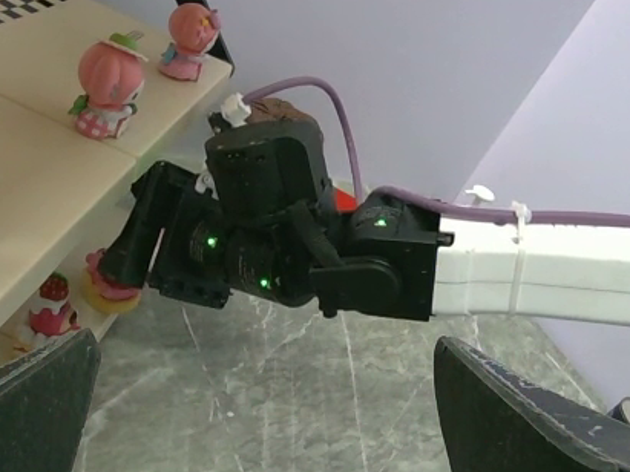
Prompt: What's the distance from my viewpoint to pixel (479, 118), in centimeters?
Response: 107.7 cm.

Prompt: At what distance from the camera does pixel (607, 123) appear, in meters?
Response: 0.953 m.

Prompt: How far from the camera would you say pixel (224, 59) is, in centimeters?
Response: 59.5 cm.

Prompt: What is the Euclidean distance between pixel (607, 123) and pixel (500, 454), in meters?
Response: 0.973 m.

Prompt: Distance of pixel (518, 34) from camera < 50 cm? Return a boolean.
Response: False

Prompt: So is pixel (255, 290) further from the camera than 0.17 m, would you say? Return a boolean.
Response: True

